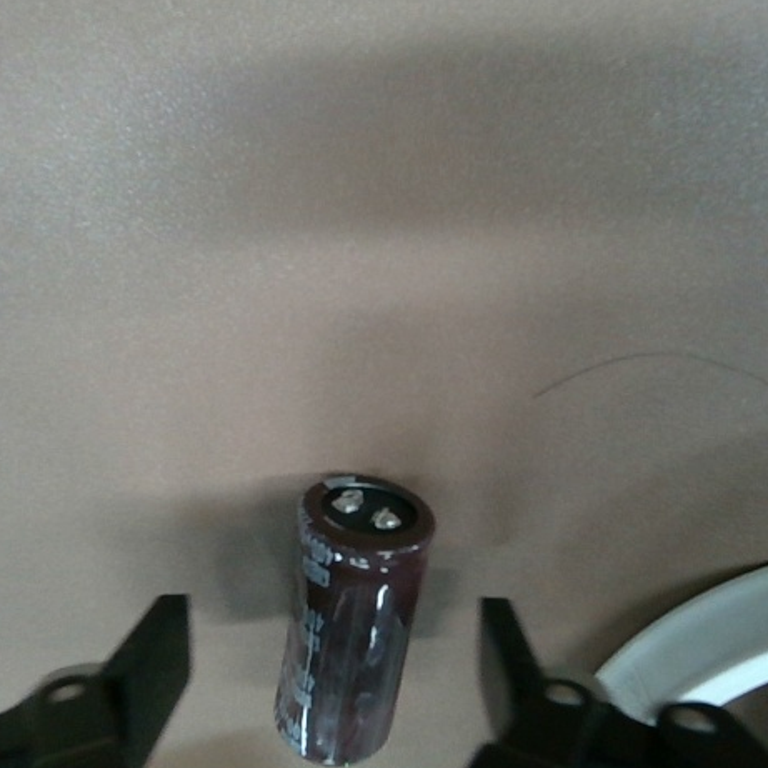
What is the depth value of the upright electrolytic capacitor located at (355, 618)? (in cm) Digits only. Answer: 13.3
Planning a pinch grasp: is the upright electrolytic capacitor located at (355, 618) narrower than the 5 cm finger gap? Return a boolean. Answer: true
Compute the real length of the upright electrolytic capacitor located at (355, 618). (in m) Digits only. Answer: 0.067
